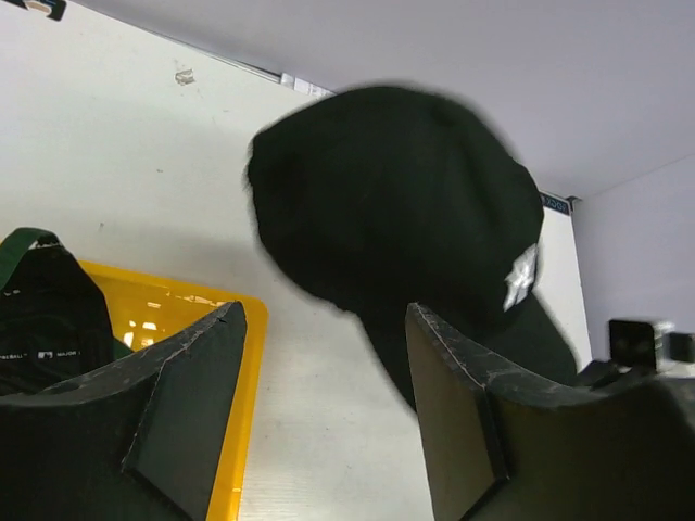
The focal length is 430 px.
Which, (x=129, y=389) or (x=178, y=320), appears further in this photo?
(x=178, y=320)

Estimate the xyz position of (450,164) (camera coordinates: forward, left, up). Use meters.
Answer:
(0.228, -0.059, 0.053)

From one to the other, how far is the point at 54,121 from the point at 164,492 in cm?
55.0

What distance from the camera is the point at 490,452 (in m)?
0.066

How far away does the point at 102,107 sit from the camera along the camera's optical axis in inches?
20.66

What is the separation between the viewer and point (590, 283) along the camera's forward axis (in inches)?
36.55

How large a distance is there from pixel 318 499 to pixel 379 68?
24.38 inches

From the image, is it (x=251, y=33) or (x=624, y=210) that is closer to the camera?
(x=251, y=33)

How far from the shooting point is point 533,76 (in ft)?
2.172

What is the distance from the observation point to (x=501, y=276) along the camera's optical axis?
23.7 cm

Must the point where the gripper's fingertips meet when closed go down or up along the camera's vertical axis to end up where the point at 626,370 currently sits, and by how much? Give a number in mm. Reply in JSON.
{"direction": "down", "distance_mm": 67}

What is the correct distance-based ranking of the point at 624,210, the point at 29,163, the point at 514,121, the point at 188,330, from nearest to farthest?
the point at 188,330, the point at 29,163, the point at 514,121, the point at 624,210

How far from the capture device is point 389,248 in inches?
8.99

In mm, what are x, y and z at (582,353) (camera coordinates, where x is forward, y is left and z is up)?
(837, -482, -176)

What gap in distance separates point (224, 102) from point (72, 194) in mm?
243

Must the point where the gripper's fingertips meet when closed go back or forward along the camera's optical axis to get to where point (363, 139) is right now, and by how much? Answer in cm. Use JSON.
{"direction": "forward", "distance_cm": 7.6}

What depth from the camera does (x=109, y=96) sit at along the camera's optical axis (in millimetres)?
532

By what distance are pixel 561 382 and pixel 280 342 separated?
346mm

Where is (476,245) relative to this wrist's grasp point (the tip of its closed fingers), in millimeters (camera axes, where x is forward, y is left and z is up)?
(78, -79, 27)

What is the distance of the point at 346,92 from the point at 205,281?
1.147 feet

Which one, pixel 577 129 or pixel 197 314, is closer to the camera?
pixel 197 314

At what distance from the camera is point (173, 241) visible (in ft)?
1.710

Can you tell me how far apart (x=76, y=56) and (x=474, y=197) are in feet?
1.790

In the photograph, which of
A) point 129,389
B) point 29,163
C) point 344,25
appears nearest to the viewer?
point 129,389

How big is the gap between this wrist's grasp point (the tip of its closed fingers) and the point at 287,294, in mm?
429

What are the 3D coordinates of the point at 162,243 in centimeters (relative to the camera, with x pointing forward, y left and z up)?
(51.4, 21.4, 2.5)

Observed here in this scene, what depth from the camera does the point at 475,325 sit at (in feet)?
0.828
